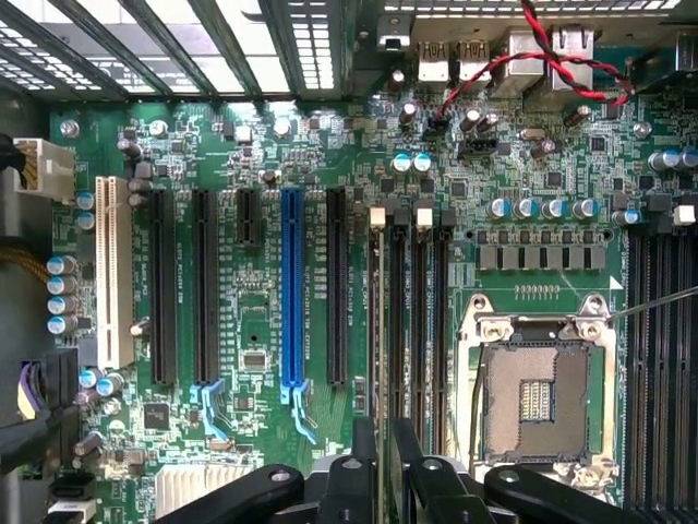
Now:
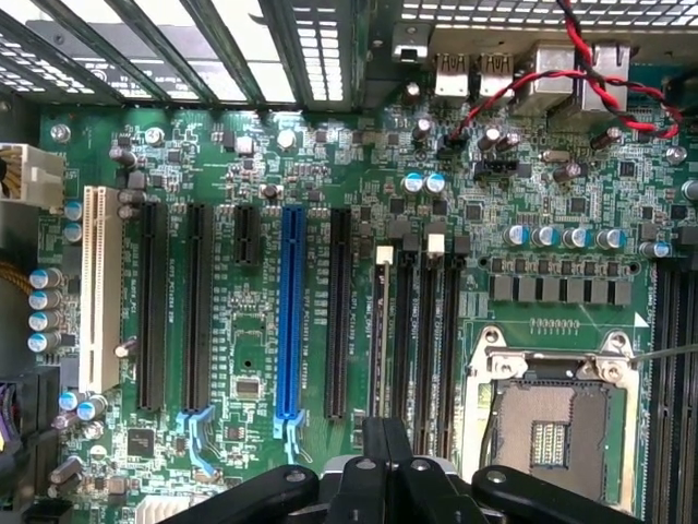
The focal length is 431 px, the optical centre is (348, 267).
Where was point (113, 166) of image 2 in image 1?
[121, 158]
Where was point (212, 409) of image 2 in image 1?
[222, 382]
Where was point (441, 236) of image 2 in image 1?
[429, 210]
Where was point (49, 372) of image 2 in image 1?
[68, 353]
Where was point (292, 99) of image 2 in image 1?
[287, 89]
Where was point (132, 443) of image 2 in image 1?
[148, 417]
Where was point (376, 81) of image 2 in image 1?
[363, 70]
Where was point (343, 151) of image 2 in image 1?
[335, 136]
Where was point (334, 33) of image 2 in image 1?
[325, 24]
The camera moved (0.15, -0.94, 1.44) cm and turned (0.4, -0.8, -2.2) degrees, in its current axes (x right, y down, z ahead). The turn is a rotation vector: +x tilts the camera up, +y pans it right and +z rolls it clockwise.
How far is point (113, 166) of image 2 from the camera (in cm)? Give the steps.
Match in image 1: (121, 158)
Lens distortion: small
Without the rotation = (121, 158) rotated by (-0.4, 0.8, 2.2) degrees = (133, 154)
Disparity in x = 133 − 113 = 20 px
Pixels from centre = 133 − 348 = -215 px
Depth = (focal length × move right − pixels from centre × move ahead) ÷ disparity = (431 × 0.15 − (-215) × 1.44) ÷ 20 = (64.65 − (-309.6)) ÷ 20 = 374.25 ÷ 20 = 18.7 cm
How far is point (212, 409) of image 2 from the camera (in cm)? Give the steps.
Match in image 1: (222, 382)
Lens distortion: small
Without the rotation = (222, 382) rotated by (-0.4, 0.8, 2.2) degrees = (224, 380)
Disparity in y = 380 − 409 = -29 px
Pixels from centre = 380 − 267 = 113 px
Depth = (focal length × move down − pixels from centre × move ahead) ÷ disparity = (431 × (-0.94) − 113 × 1.44) ÷ (-29) = (-405.14 − 162.72) ÷ (-29) = -567.86 ÷ (-29) = 19.6 cm
